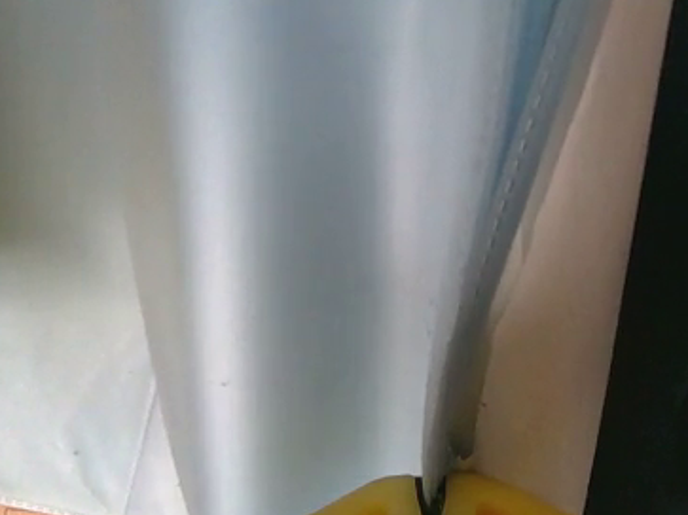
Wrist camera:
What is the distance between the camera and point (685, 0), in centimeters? 7.7 centimeters
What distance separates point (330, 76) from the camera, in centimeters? 8.7 centimeters
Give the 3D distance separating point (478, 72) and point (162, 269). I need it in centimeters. 5.4 centimeters
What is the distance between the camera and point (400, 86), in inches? 3.3 inches
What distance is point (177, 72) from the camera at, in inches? 3.7 inches
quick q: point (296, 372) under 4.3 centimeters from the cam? no
